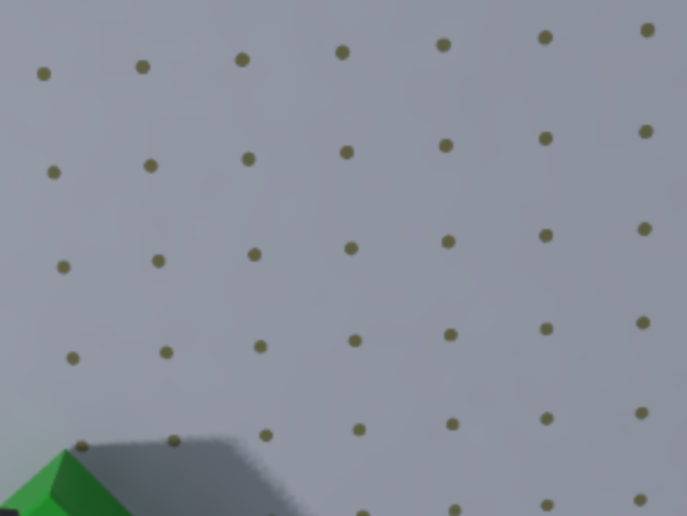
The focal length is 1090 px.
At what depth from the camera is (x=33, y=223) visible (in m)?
0.286

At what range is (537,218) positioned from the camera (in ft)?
0.986

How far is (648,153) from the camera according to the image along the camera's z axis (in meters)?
0.300

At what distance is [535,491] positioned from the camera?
31.8 centimetres

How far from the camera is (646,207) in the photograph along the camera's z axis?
0.993 ft

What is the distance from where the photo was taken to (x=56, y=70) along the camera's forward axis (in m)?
0.278

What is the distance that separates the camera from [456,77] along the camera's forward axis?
0.290 m

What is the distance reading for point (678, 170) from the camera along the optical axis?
0.989 feet
